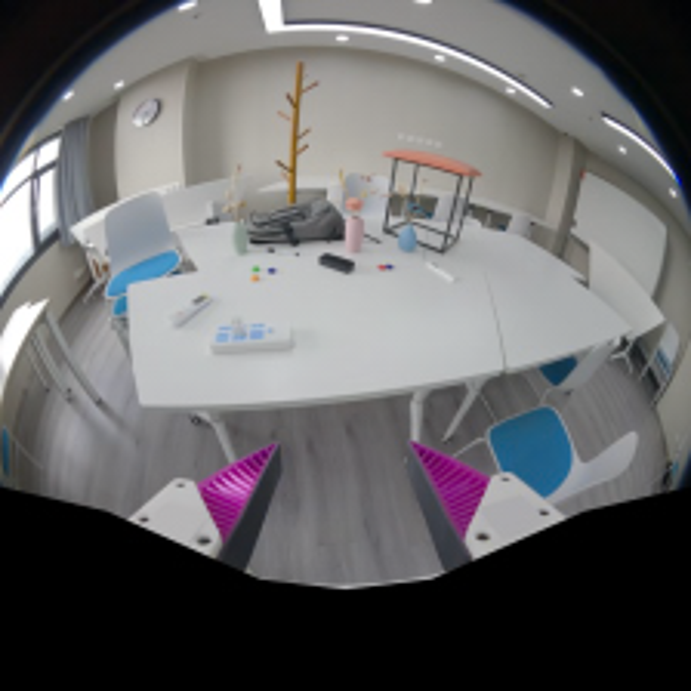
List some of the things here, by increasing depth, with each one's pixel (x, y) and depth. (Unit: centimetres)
1. white power strip: [232, 337]; 63.5 cm
2. blue and white chair: [535, 445]; 84.2 cm
3. small side table: [417, 158]; 96.7 cm
4. green vase: [242, 239]; 101.9 cm
5. pink bottle: [353, 226]; 103.8 cm
6. blue and white chair: [140, 242]; 110.2 cm
7. gray backpack: [316, 220]; 112.2 cm
8. blue vase: [405, 239]; 114.0 cm
9. blue and white chair: [445, 202]; 247.6 cm
10. blue and white chair: [519, 223]; 277.8 cm

